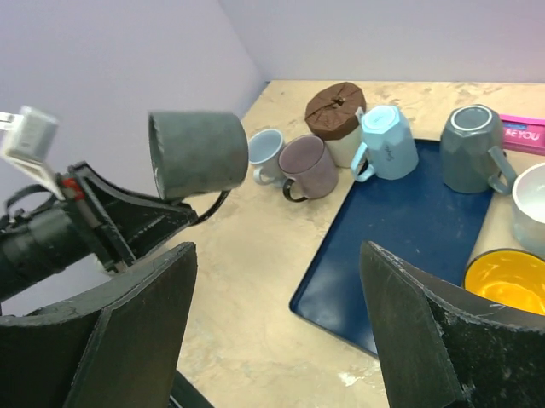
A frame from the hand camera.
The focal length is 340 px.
### Seen from the camera, which is farther off, point (x=146, y=384) or point (x=511, y=260)?
a. point (x=511, y=260)
b. point (x=146, y=384)
a

### So how far away from us is point (x=421, y=286) in this picture?
a. 90 millimeters
b. 53 millimeters
a

### Measure the straight-line distance from point (x=508, y=289) to point (x=42, y=44).
a. 808 millimeters
b. 482 millimeters
c. 288 millimeters
a

